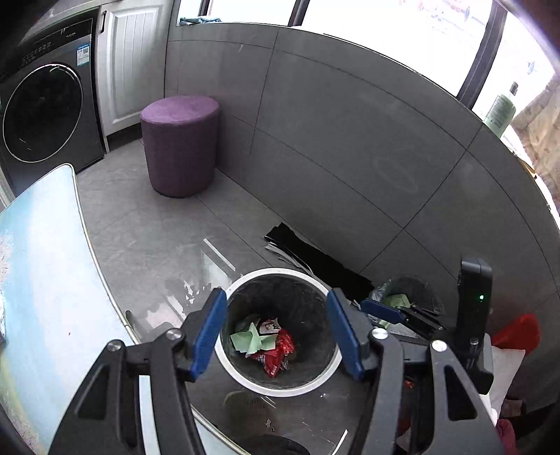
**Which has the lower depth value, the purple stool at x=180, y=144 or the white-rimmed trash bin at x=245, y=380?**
white-rimmed trash bin

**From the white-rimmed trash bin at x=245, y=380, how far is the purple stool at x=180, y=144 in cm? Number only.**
70.5

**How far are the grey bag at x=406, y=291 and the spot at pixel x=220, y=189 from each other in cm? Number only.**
80.9

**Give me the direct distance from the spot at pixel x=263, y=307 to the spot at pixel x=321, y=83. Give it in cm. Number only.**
61.5

